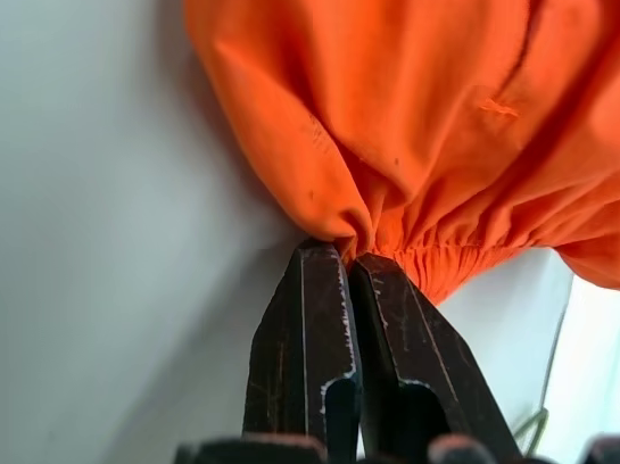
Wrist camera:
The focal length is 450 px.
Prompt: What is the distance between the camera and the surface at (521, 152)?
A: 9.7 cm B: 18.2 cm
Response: A

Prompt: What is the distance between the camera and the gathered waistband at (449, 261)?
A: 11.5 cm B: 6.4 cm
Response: A

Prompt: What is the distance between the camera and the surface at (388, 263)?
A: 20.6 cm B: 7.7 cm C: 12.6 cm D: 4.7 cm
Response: B

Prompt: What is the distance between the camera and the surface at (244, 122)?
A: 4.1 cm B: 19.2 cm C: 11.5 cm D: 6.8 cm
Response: D

